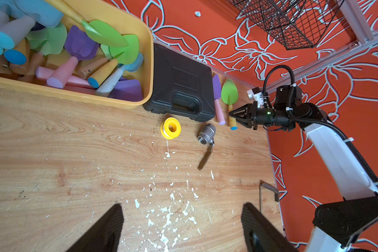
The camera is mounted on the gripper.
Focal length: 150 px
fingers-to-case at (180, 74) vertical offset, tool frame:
Up by 1.8 cm
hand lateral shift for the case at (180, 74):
Left by 0.2 cm
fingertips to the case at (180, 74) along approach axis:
40.7 cm
